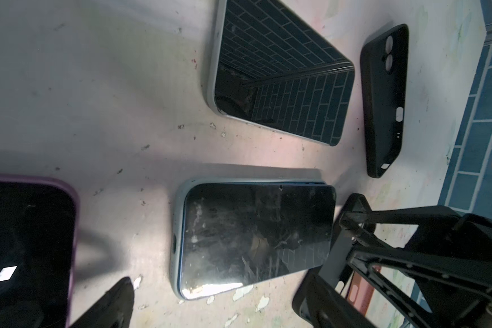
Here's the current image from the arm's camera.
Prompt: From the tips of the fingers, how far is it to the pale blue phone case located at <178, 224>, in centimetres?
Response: 3.7 centimetres

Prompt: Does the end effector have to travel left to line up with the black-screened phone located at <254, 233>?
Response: no

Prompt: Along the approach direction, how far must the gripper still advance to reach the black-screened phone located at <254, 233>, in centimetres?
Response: 4.1 centimetres

